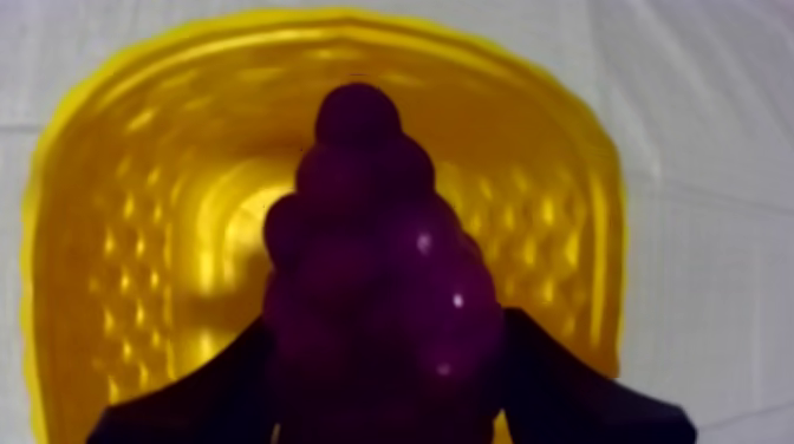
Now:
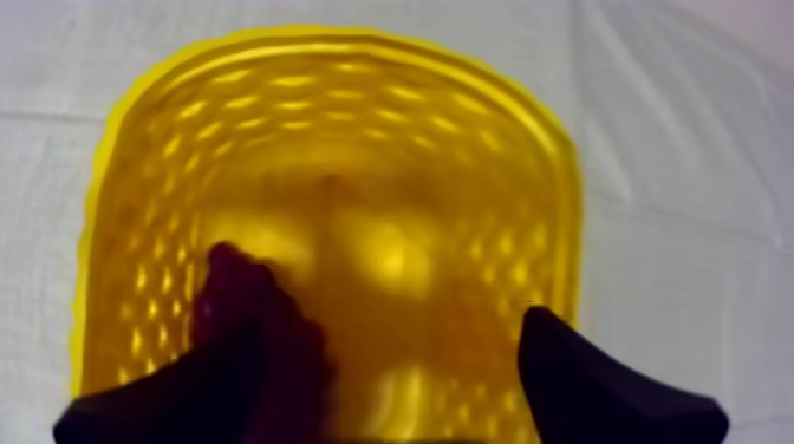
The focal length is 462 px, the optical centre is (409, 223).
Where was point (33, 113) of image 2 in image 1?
out of view
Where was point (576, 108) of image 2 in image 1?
[599, 76]
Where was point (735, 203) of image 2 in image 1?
[769, 176]
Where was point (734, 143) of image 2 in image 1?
[767, 109]
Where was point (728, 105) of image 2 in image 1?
[760, 67]
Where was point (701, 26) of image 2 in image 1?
out of view
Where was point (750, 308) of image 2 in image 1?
[783, 289]
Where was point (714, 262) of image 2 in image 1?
[748, 243]
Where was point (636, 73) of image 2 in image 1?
[663, 34]
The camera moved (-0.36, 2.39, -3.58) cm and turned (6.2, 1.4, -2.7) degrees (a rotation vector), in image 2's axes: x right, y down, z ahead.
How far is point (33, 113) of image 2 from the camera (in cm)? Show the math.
Same point in image 1: out of view, so can't triangulate
Estimated depth: about 21.3 cm
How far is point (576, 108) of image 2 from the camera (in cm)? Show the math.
Same point in image 1: (599, 76)
Lens distortion: too large to triangulate
Estimated depth: about 29.2 cm
